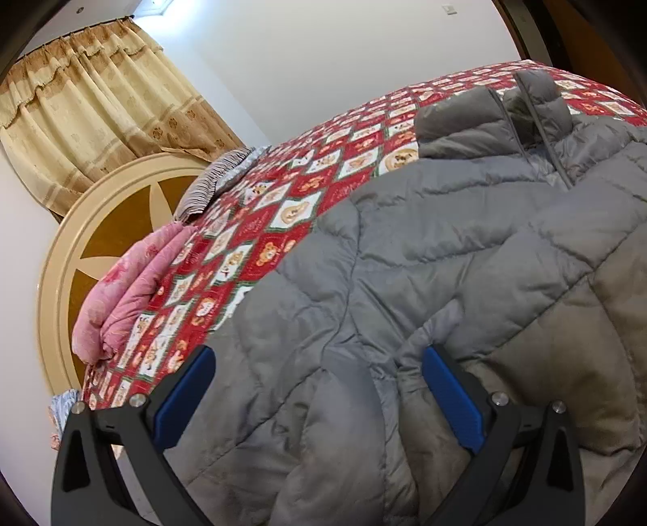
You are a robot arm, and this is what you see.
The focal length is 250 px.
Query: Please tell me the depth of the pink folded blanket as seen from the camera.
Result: Approximately 51.7 centimetres
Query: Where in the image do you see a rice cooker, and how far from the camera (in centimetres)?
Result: I'd need a view that shows the rice cooker, and this one doesn't.
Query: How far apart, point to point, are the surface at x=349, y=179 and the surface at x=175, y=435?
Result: Approximately 37.7 centimetres
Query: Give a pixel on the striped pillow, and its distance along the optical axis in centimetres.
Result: x=214, y=182, 108.7 centimetres
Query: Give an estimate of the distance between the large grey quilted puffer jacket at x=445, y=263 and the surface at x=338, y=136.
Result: Approximately 60.2 centimetres
